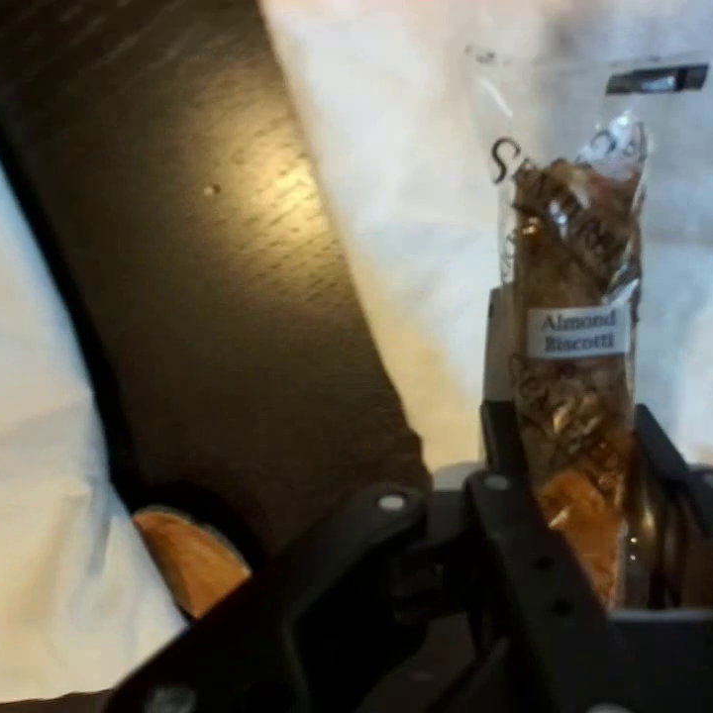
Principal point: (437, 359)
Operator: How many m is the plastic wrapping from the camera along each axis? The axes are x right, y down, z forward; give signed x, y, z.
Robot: (0.033, -0.066, 0.196)
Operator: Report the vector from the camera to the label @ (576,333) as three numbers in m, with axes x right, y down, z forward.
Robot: (0.028, -0.005, 0.147)
